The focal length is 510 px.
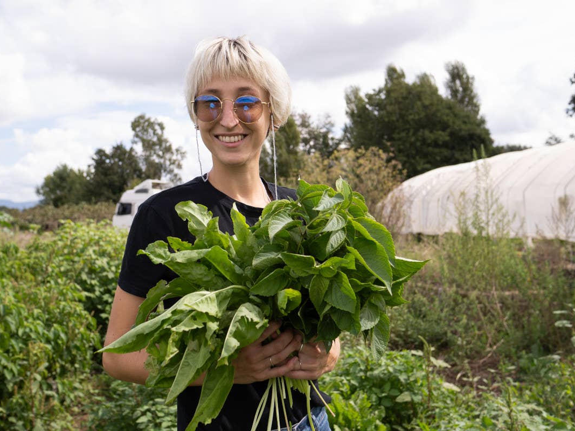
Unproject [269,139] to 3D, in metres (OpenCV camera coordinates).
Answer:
(-0.09, -0.38, 2.57)

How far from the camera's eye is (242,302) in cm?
129

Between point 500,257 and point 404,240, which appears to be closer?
point 500,257

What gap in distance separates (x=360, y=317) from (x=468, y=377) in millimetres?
3990

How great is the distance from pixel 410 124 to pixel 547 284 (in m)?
26.9

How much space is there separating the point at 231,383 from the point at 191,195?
29.9 inches

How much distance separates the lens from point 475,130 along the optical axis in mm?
30661

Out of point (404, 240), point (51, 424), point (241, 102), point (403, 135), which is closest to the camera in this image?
point (241, 102)

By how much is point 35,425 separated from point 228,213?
241 cm

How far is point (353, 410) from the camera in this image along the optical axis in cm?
284

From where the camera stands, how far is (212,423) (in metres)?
1.60

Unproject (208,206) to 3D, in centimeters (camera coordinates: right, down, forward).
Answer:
(-28, -3, 183)

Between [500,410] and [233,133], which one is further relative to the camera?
[500,410]

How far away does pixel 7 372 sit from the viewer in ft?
10.2

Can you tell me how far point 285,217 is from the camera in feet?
4.17

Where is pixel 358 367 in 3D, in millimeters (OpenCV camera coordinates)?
(477, 1029, 3454)

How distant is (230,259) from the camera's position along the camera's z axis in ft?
4.40

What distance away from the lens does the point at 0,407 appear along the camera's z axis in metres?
3.24

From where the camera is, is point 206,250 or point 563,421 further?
point 563,421

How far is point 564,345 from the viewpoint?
5156mm

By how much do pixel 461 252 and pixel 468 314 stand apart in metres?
0.77

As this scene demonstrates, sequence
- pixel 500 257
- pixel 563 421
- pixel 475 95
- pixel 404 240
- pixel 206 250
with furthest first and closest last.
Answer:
1. pixel 475 95
2. pixel 404 240
3. pixel 500 257
4. pixel 563 421
5. pixel 206 250

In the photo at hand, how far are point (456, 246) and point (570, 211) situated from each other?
193cm
